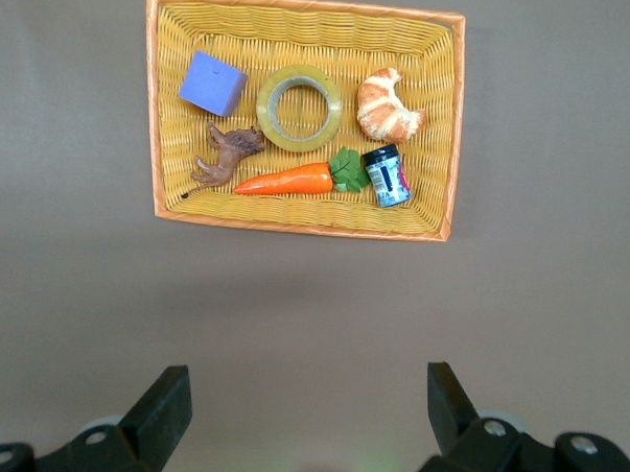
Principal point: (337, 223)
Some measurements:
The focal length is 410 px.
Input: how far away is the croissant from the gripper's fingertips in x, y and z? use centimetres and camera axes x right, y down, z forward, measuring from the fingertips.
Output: (7.2, -19.5, 36.5)
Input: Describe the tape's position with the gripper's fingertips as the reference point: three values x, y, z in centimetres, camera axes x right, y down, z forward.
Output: (-4.5, -25.2, 36.4)
